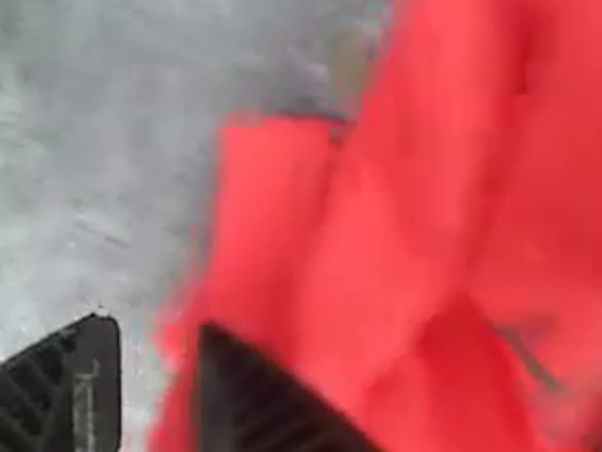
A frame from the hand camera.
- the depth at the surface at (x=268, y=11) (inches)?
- Approx. 5.3 inches
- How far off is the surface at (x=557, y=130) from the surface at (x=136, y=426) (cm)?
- Approx. 10.5 centimetres
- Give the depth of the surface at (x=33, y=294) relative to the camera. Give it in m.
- Approx. 0.165 metres
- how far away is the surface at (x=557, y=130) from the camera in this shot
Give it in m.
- Approx. 0.122 metres
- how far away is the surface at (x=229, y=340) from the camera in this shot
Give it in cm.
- Approx. 13.1 centimetres
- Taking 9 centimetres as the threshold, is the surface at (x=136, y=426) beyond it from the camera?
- Yes
